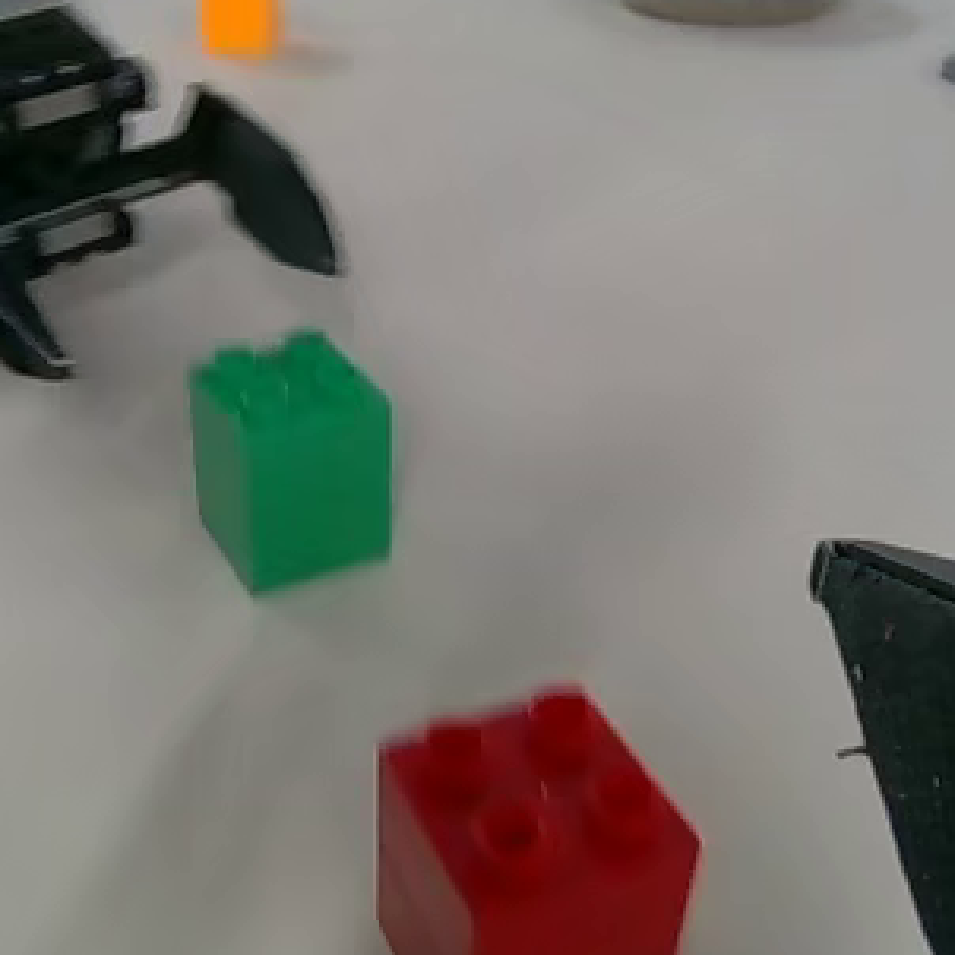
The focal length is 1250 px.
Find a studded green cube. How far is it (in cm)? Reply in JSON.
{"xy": [286, 418], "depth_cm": 24.4}
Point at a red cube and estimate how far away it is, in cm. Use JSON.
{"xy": [539, 861], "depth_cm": 15.6}
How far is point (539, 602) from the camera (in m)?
0.271
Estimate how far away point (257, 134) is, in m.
0.339
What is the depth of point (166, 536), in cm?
29.6
